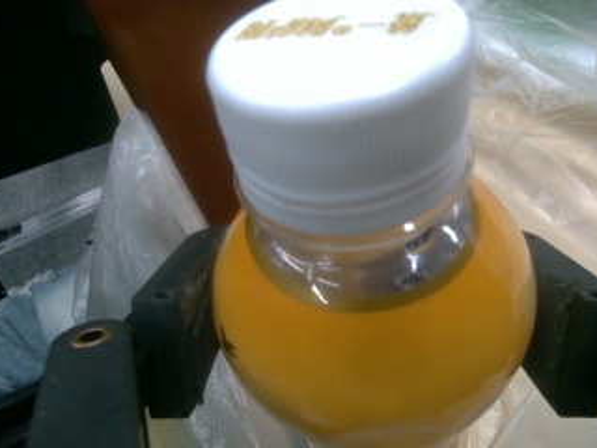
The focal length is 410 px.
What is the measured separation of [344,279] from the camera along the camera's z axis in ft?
0.20

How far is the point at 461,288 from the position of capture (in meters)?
0.06

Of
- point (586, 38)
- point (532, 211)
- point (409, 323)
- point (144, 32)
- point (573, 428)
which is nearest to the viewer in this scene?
point (409, 323)

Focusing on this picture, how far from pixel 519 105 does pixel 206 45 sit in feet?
0.71

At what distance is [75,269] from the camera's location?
36.2 cm

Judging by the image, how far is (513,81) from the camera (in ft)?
0.77

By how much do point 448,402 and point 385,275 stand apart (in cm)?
2.3

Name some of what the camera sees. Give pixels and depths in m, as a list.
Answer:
- bottle [366, 280]: 0.062 m

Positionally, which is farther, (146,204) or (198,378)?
(146,204)

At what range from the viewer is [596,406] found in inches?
2.78

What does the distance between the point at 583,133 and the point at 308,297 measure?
25.5 centimetres

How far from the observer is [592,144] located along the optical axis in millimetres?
237

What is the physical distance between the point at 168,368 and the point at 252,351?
0.01 metres

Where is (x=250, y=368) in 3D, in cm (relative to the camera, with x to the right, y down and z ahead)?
(-0.8, 2.5, 7.1)

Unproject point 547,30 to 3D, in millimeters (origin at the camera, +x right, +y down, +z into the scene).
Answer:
(132, -103, 206)

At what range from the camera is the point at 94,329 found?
0.223 feet

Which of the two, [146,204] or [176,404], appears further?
[146,204]

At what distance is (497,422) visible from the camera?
6.35 inches
